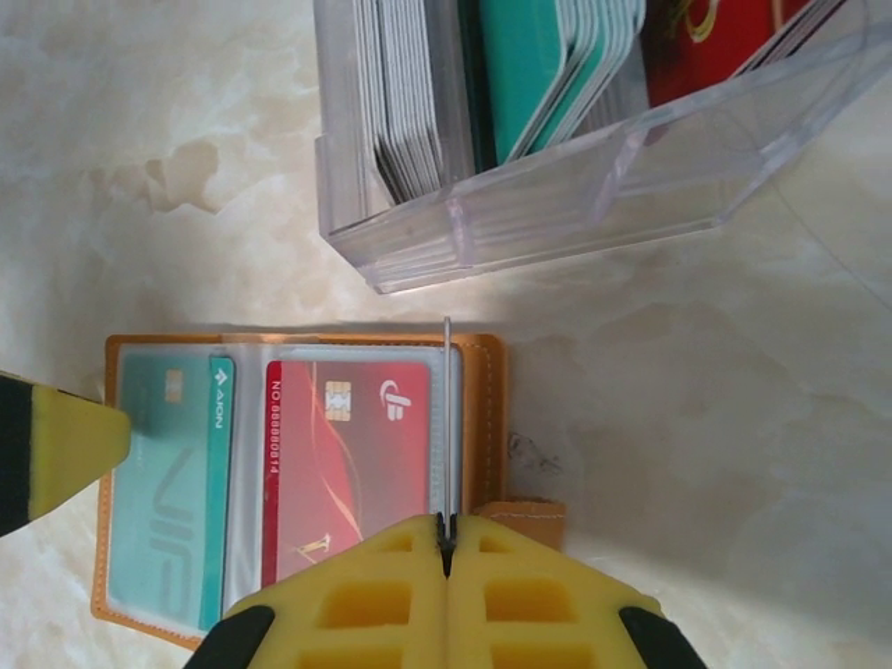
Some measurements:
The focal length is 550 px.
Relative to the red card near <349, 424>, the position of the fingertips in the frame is lower.
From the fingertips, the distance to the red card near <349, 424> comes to 65 mm.
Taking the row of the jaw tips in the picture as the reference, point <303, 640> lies below it.
